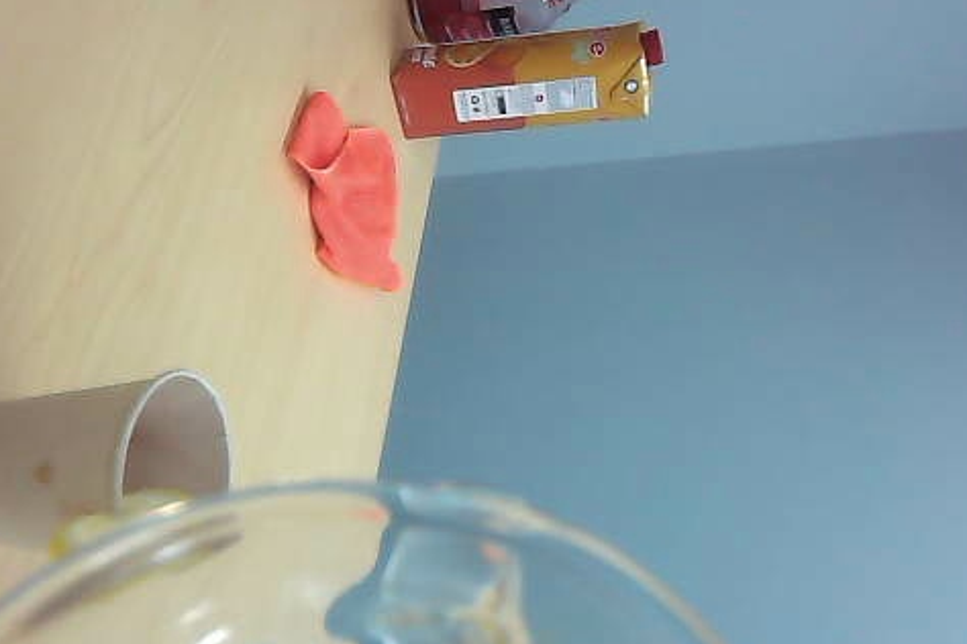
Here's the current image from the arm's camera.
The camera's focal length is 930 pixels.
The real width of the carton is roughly 77 millimeters.
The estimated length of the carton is 232 millimeters.
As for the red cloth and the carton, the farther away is the carton.
